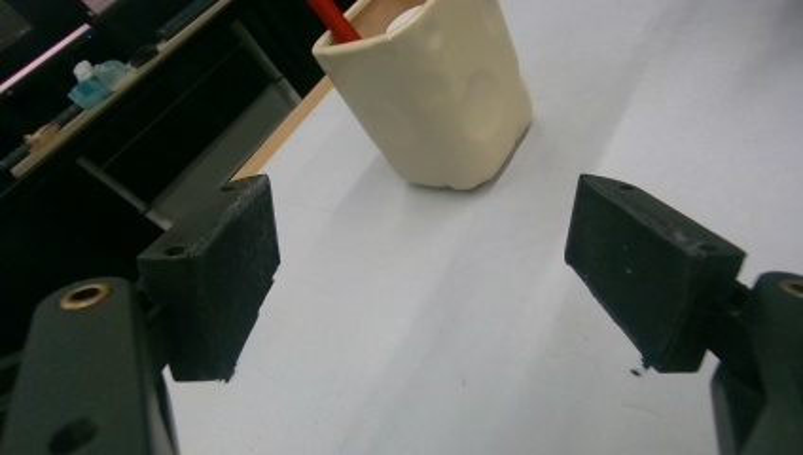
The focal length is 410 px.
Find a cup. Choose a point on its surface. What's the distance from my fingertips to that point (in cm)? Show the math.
Where the fingertips would meet: pixel (420, 210), depth ≈ 10.8 cm
Cup: pixel (440, 90), depth ≈ 20.2 cm
Forward = object depth − fingertip depth = 20.2 − 10.8 = 9.4 cm
Right of the fingertips ≈ 1.4 cm
Down from the fingertips ≈ -6.3 cm
Straight-line distance = √(forward² + right² + down²) = √(9.4² + 1.4² + (-6.3)²) = 11.4 cm
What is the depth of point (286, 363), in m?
0.240
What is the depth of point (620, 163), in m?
0.215
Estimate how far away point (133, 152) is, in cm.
142.8
